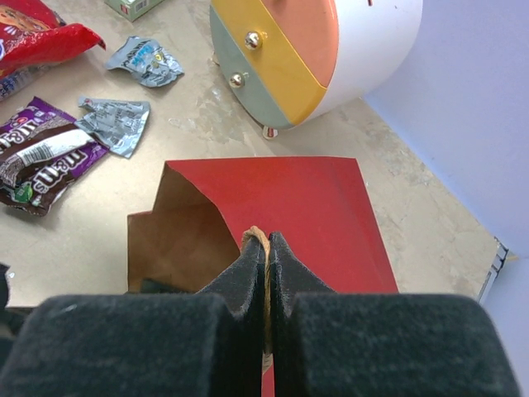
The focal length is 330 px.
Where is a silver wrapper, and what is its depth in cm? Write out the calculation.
Position in the image: (118, 121)
Endpoints: (108, 147), (115, 101)
Apparent size = √((115 − 108)² + (147 − 101)²) = 47 px
Actual size ≈ 6.1 cm
Depth = focal length × actual size ÷ apparent size = 330 × 6.1 ÷ 47 = 42.8 cm
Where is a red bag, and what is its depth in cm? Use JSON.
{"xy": [35, 37], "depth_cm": 36.5}
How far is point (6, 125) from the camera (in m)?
0.38
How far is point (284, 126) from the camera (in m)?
0.45
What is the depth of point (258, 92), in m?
0.46
